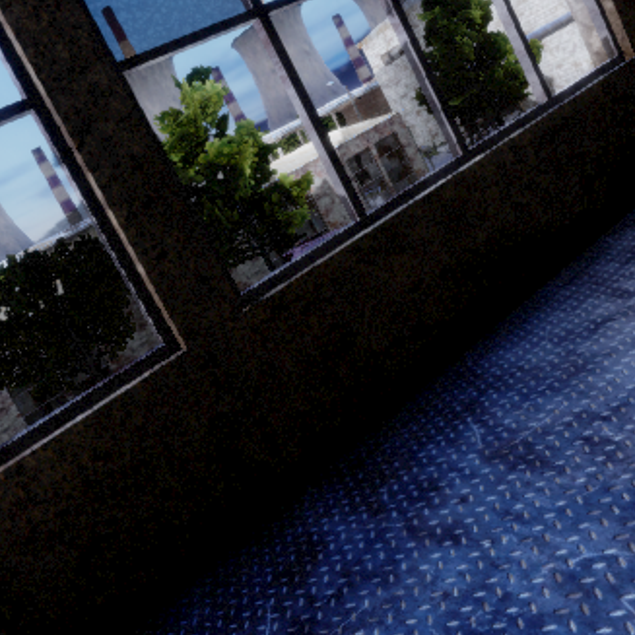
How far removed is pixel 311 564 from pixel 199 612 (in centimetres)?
52

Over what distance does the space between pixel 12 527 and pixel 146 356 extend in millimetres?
890

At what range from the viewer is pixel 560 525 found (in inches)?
89.4

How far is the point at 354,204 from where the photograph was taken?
350 cm

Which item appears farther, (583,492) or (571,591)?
(583,492)

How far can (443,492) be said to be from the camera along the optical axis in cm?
269

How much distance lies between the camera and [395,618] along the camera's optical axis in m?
2.19

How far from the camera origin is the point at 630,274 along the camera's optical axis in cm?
379

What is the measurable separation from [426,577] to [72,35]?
2.62m

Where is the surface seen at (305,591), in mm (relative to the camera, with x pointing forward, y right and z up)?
(2495, -68, -1034)

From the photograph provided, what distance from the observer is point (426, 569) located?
2.33m

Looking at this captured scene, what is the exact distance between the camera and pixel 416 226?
3.64 meters

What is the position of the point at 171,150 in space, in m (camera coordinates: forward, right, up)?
(20.05, -4.98, 5.69)

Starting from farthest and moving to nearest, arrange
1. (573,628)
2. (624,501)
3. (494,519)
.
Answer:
(494,519)
(624,501)
(573,628)

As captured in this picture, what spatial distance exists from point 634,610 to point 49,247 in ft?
152

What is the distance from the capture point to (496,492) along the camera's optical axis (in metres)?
2.56

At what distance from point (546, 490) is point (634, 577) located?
0.50m

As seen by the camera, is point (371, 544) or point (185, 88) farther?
point (185, 88)

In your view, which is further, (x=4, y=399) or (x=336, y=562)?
(x=4, y=399)

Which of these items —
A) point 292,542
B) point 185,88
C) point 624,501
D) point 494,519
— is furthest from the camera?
point 185,88

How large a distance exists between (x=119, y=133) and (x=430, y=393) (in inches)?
83.4

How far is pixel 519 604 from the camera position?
80.5 inches

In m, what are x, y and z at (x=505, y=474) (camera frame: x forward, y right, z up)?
(2.63, 0.71, -0.60)
